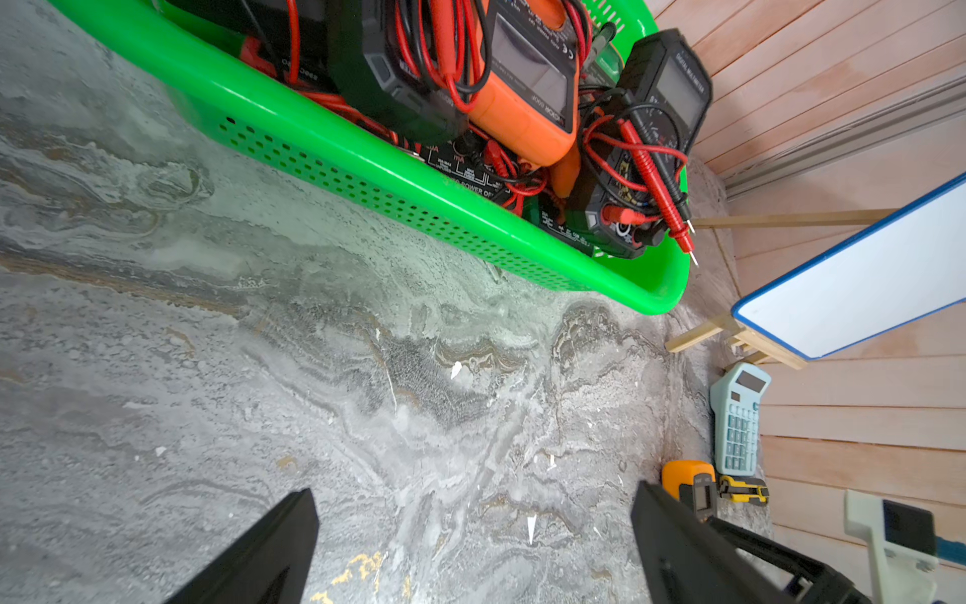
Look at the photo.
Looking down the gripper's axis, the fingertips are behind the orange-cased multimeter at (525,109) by 14 cm.
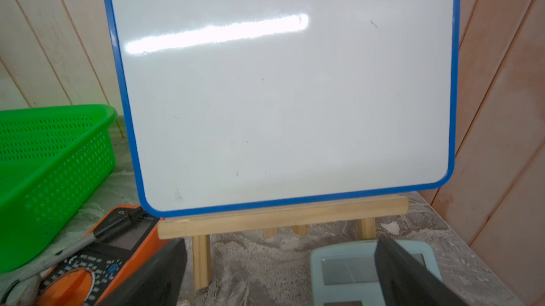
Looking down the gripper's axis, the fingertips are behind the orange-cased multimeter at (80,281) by 5 cm.
